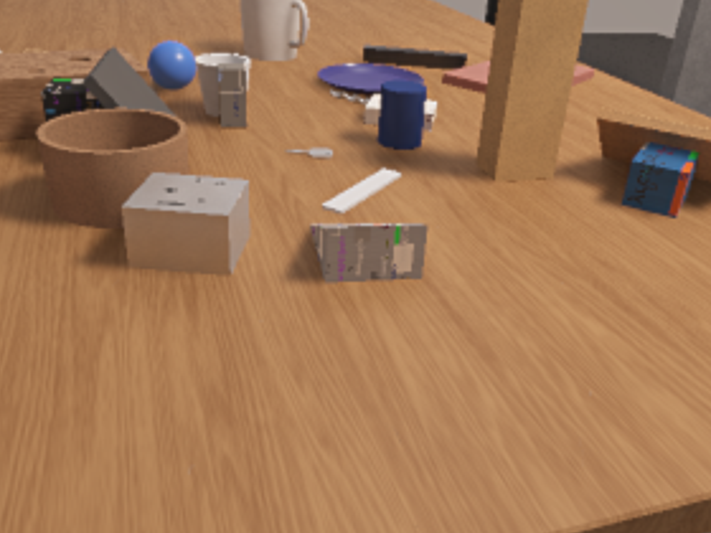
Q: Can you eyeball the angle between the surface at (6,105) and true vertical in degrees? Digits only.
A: 0
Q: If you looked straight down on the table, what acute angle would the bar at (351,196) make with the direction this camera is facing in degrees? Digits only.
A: 29
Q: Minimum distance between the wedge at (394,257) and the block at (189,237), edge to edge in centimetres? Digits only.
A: 4.7
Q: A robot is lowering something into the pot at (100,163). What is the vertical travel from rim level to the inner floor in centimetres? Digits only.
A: 5.5
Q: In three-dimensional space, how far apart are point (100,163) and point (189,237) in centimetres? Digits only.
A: 9.7
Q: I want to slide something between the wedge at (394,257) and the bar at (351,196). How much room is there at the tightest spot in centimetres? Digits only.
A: 1.9
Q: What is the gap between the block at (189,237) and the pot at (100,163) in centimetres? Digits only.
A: 0.9
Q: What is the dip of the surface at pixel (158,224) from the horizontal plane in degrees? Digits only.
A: 90
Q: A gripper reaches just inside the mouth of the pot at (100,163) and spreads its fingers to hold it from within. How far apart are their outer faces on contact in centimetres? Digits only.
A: 9.9
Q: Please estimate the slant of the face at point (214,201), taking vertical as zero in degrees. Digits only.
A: 89
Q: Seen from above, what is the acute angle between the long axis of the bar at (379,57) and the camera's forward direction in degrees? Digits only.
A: 85
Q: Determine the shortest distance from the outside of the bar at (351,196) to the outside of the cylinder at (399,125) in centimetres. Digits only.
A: 6.7
